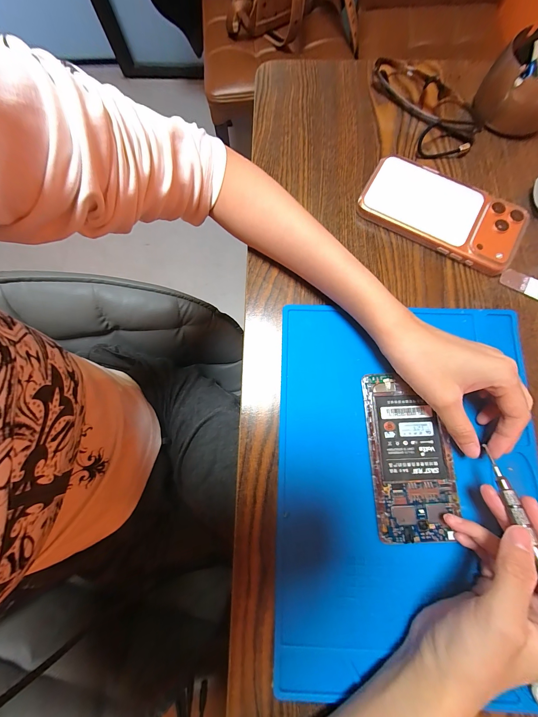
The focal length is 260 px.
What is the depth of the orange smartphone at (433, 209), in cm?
27.8
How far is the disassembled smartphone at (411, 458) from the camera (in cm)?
23.2
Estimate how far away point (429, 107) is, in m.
0.288
